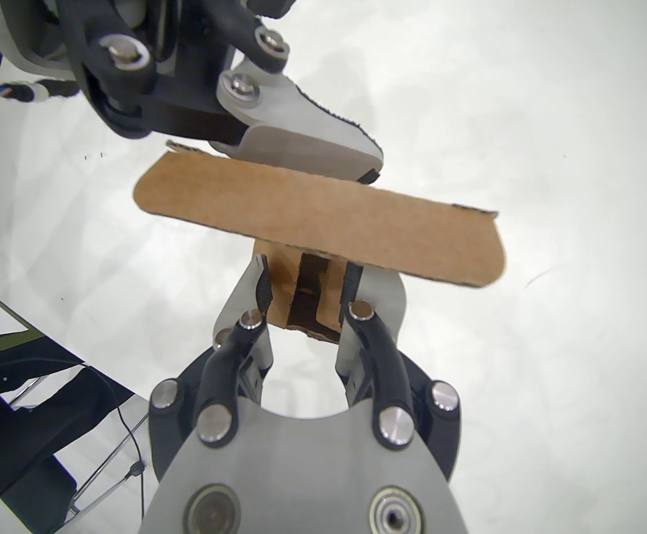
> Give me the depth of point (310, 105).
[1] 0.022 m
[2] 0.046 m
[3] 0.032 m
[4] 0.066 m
4
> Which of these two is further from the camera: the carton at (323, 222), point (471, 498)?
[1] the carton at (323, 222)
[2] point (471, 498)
2
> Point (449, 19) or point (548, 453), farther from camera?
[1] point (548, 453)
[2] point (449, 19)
1
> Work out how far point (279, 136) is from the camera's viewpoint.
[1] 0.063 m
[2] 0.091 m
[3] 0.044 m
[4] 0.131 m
1
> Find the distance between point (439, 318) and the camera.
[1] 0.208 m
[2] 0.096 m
1
